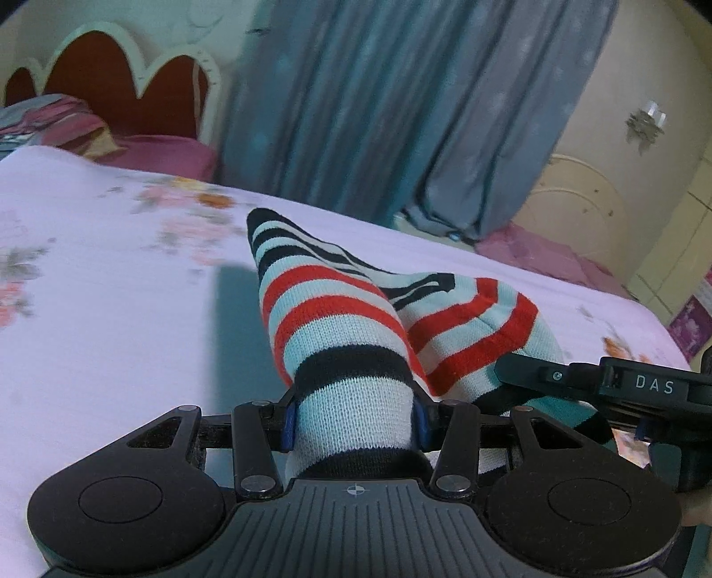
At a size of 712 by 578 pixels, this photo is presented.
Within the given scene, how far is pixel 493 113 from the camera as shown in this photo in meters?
1.232

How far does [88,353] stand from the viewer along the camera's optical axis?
19.9 centimetres

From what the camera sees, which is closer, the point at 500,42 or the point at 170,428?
the point at 170,428

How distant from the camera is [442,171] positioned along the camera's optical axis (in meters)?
1.410

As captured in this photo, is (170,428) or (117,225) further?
(117,225)

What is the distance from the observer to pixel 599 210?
67.01 inches

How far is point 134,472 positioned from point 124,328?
22.7 centimetres

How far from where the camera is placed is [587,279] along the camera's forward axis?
165.5 centimetres

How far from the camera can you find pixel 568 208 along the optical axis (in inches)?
66.08

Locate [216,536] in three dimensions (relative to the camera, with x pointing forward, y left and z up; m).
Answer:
(0.045, 0.025, -0.041)

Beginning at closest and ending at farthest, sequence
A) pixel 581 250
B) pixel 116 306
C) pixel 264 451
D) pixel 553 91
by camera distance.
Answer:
pixel 264 451 → pixel 116 306 → pixel 553 91 → pixel 581 250

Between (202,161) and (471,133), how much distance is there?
46.54 inches

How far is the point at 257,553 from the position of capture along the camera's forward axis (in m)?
0.042

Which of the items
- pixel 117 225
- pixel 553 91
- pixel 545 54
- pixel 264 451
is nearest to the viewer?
pixel 264 451

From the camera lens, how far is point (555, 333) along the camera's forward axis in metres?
0.493

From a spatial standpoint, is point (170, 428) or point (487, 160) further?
point (487, 160)

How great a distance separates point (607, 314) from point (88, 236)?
3.261ft

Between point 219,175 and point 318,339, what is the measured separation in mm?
1457

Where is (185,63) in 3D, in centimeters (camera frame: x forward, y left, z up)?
(98.4, 71.5, 102.2)

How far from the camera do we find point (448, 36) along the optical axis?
1.046 m

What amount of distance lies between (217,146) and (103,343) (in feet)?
4.420

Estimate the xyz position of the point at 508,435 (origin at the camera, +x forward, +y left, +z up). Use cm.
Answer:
(8.4, -4.4, -3.7)

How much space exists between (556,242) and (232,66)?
2050mm
